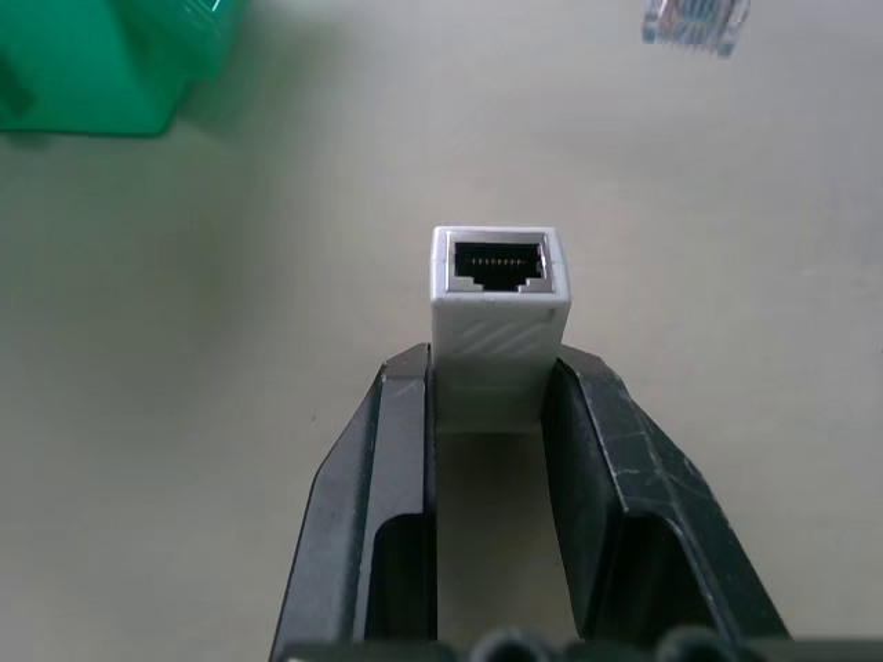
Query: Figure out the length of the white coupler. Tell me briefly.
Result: Best guess, 0.034 meters.
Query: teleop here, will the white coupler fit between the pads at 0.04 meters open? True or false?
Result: true
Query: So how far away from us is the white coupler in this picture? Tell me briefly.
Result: Close to 0.079 meters.
